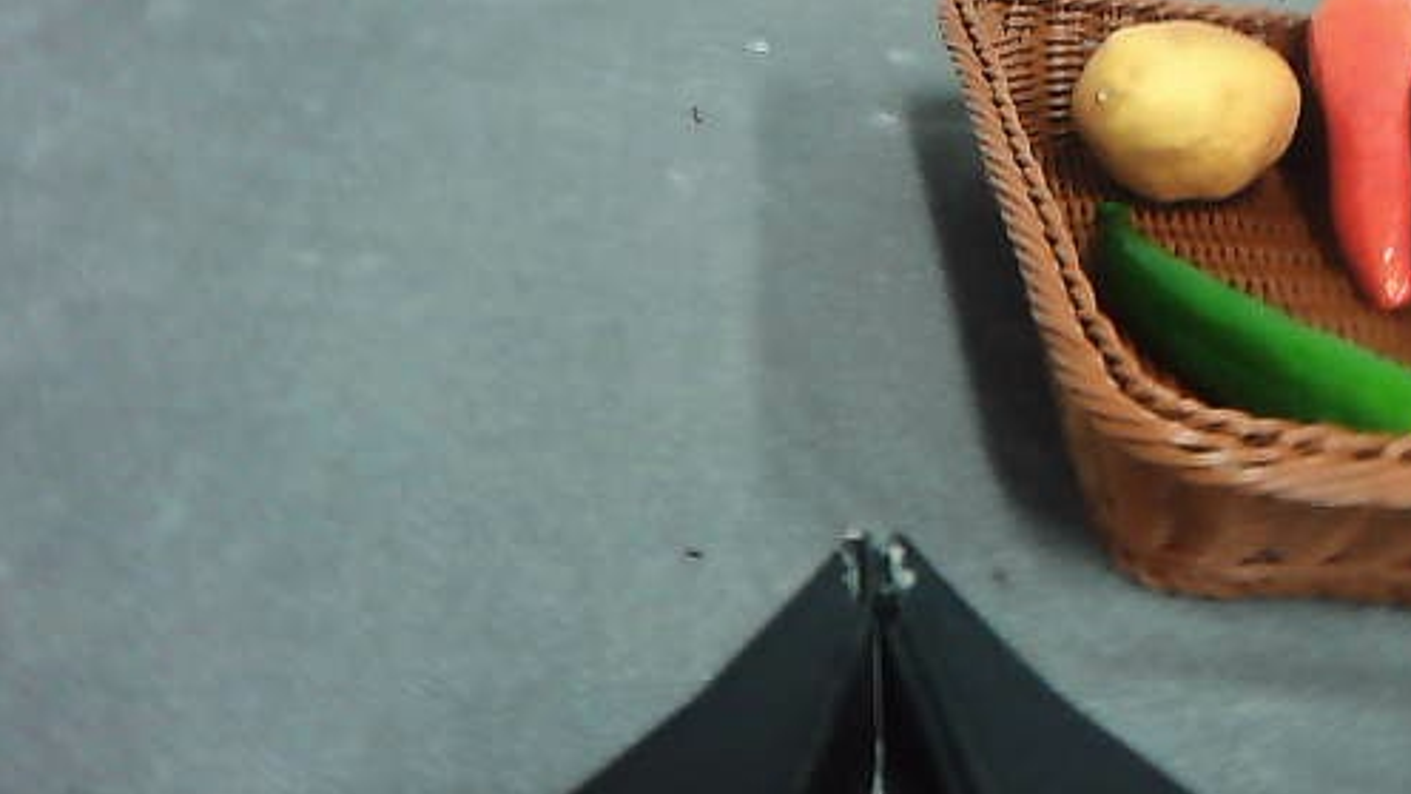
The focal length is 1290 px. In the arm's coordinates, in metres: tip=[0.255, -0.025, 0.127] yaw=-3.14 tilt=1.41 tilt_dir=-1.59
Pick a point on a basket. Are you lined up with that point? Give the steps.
Basket: at (1224, 488)
Going straight down, the gripper lands: below the picture
Error right in the picture ≈ 0.080 m
Error up in the picture ≈ 0.106 m
Picture right, in the arm's axes = (cos(yaw), sin(yaw)) = (cos(-3.14), sin(-3.14)) = (-1.000, -0.002)
Picture up, in the arm's axes = (-sin(yaw), cos(yaw)) = (0.002, -1.000)
Move = error right × picture right + error up × picture up = 0.080 × (-1.000, -0.002) + 0.106 × (0.002, -1.000) = (-0.080, -0.106) m
New position = tip + move = (0.255, -0.025) + (-0.080, -0.106) = (0.175, -0.131) m
Distance to move = √((-0.080)² + (-0.106)²) = 0.133 m
Lined up (within 0.02 m)? 0.133 ≥ 0.02, so no
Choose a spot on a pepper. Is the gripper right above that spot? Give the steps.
Pepper: at (1267, 345)
Going straight down, the gripper lands: below the picture
Error right in the picture ≈ 0.115 m
Error up in the picture ≈ 0.192 m
Picture right, in the arm's axes = (cos(yaw), sin(yaw)) = (cos(-3.14), sin(-3.14)) = (-1.000, -0.002)
Picture up, in the arm's axes = (-sin(yaw), cos(yaw)) = (0.002, -1.000)
Move = error right × picture right + error up × picture up = 0.115 × (-1.000, -0.002) + 0.192 × (0.002, -1.000) = (-0.115, -0.192) m
New position = tip + move = (0.255, -0.025) + (-0.115, -0.192) = (0.140, -0.217) m
Distance to move = √((-0.115)² + (-0.192)²) = 0.224 m
Lined up (within 0.02 m)? 0.224 ≥ 0.02, so no
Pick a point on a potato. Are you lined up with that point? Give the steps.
Potato: at (1187, 106)
Going straight down, the gripper lands: below the picture
Error right in the picture ≈ 0.110 m
Error up in the picture ≈ 0.303 m
Picture right, in the arm's axes = (cos(yaw), sin(yaw)) = (cos(-3.14), sin(-3.14)) = (-1.000, -0.002)
Picture up, in the arm's axes = (-sin(yaw), cos(yaw)) = (0.002, -1.000)
Move = error right × picture right + error up × picture up = 0.110 × (-1.000, -0.002) + 0.303 × (0.002, -1.000) = (-0.109, -0.303) m
New position = tip + move = (0.255, -0.025) + (-0.109, -0.303) = (0.146, -0.328) m
Distance to move = √((-0.109)² + (-0.303)²) = 0.322 m
Lined up (within 0.02 m)? 0.322 ≥ 0.02, so no
